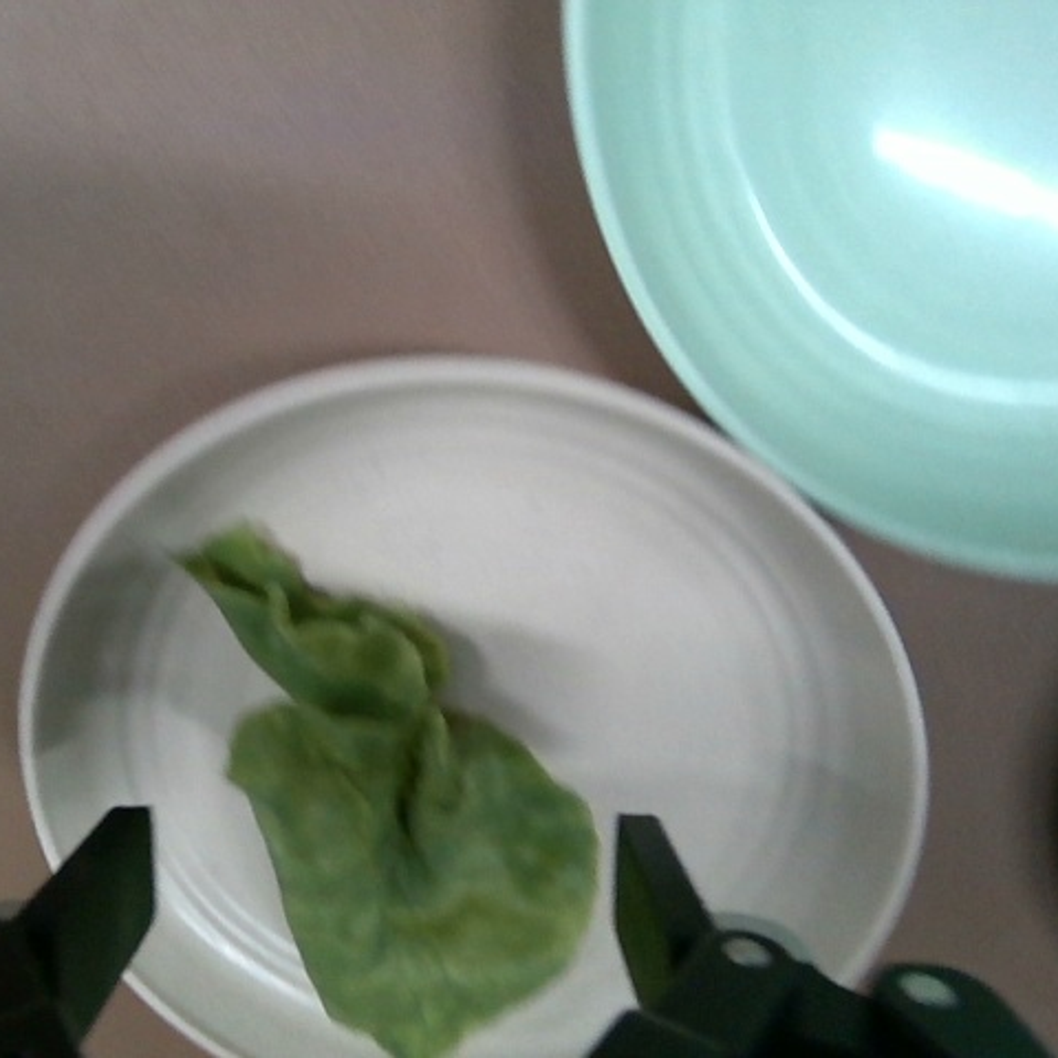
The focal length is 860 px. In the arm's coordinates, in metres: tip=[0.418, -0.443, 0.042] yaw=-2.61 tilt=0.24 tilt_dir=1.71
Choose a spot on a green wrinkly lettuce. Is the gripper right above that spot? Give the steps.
Green wrinkly lettuce: at (435, 858)
Spot straight below the gripper: (396, 812)
Offset right in the picture ~ 0.008 m
Offset up in the picture ~ -0.010 m
Picture right, in the arm's axes = (cos(yaw), sin(yaw)) = (cos(-2.61), sin(-2.61)) = (-0.862, -0.507)
Picture up, in the arm's axes = (-sin(yaw), cos(yaw)) = (0.507, -0.862)
Move = offset right * picture right + offset up * picture up = 0.008 * (-0.862, -0.507) + (-0.010) * (0.507, -0.862) = (-0.012, 0.005) m
New position = tip + move = (0.418, -0.443) + (-0.012, 0.005) = (0.406, -0.438) m
Length of the move = sqrt((-0.012)**2 + 0.005**2) = 0.013 m
Lined up (within 0.02 m)? 0.013 < 0.02, so yes
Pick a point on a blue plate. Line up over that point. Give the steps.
Blue plate: at (865, 208)
Spot straight below the gripper: (396, 812)
Offset right in the picture ~ 0.088 m
Offset up in the picture ~ 0.119 m
Picture right, in the arm's axes = (cos(yaw), sin(yaw)) = (cos(-2.61), sin(-2.61)) = (-0.862, -0.507)
Picture up, in the arm's axes = (-sin(yaw), cos(yaw)) = (0.507, -0.862)
Move = offset right * picture right + offset up * picture up = 0.088 * (-0.862, -0.507) + 0.119 * (0.507, -0.862) = (-0.016, -0.147) m
New position = tip + move = (0.418, -0.443) + (-0.016, -0.147) = (0.402, -0.590) m
Length of the move = sqrt((-0.016)**2 + (-0.147)**2) = 0.148 m
Lined up before moving (within 0.02 m)? 0.148 >= 0.02, so no
